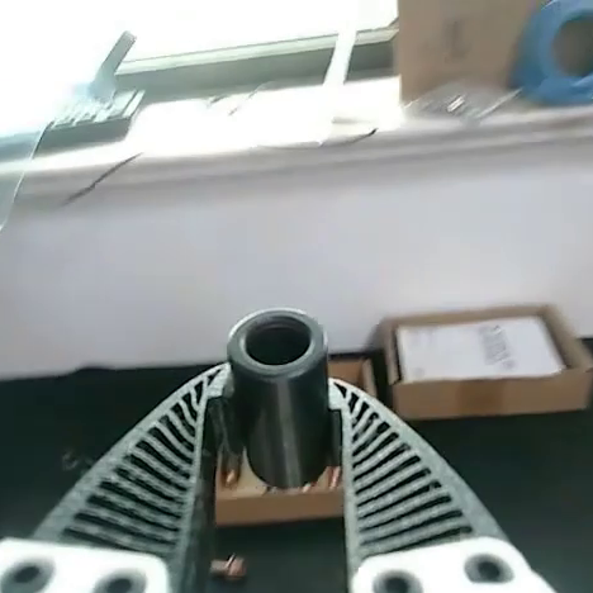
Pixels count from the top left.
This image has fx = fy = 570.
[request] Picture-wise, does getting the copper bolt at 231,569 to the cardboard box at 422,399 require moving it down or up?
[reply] up
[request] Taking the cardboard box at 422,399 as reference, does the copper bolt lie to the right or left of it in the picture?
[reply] left
